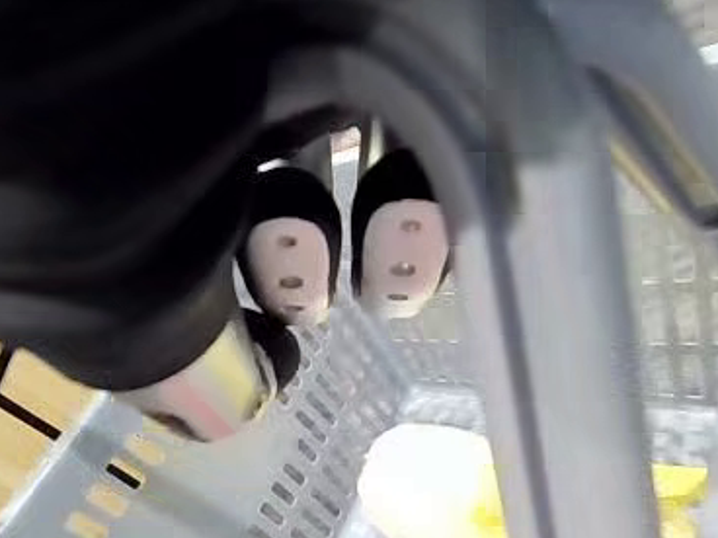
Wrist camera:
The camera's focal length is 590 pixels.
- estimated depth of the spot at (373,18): 2.2 in
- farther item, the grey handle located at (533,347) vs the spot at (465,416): The spot at (465,416)
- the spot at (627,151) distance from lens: 3.1 in
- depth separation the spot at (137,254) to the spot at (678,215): 1.4 in
